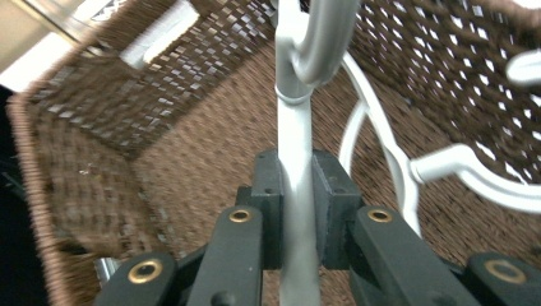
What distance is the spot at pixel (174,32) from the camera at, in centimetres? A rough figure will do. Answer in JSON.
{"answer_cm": 26}
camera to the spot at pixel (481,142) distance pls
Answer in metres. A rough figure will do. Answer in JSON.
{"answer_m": 0.19}
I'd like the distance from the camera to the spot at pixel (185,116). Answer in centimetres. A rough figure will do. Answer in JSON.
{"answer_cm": 31}
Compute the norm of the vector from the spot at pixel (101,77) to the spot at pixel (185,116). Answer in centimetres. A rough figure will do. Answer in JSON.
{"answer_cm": 9}
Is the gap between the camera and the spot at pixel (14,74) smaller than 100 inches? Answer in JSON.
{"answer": true}
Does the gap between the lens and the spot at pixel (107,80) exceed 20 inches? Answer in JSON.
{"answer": false}
